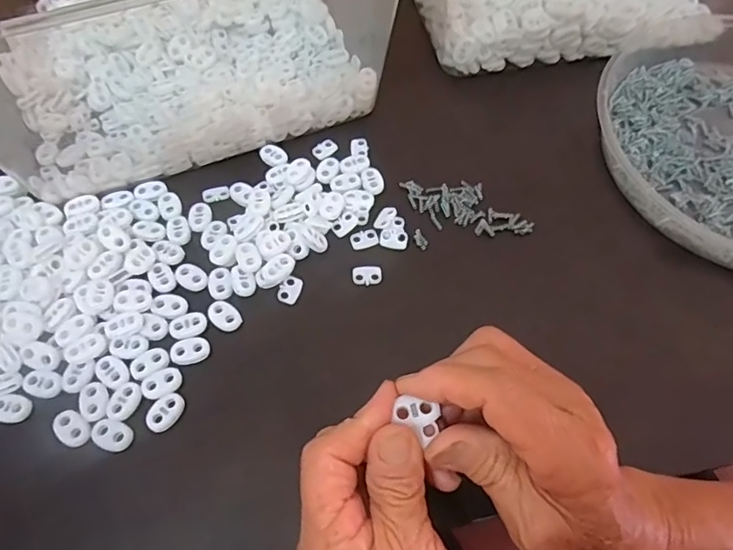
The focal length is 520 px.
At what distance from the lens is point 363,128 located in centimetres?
40.9

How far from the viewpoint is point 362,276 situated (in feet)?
1.126

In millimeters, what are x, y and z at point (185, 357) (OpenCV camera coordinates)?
(-107, 49, 310)

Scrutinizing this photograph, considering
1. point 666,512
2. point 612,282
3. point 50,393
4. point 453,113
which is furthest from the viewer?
point 453,113

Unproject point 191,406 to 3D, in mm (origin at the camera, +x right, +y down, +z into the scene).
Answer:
(-100, 76, 300)

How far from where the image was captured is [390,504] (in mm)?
210

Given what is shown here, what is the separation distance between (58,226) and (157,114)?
111mm

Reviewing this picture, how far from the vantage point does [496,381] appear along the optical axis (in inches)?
8.18

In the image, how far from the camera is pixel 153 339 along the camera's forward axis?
31.5 cm

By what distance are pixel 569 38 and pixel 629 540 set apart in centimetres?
37.4

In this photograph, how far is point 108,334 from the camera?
1.023ft

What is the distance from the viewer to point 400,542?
0.201m

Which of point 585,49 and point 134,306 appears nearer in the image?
point 134,306

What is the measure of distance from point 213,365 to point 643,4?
17.73 inches

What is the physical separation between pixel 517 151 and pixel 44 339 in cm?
33.9

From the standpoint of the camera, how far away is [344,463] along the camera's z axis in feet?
0.692

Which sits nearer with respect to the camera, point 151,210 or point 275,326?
point 275,326

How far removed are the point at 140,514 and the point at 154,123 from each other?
268 mm

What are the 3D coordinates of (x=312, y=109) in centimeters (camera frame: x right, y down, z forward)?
(-4.1, -12.5, 39.8)

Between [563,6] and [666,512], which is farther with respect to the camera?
[563,6]

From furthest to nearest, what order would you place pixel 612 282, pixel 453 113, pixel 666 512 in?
pixel 453 113 > pixel 612 282 > pixel 666 512

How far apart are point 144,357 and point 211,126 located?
0.555 feet

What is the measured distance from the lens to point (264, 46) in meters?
0.443
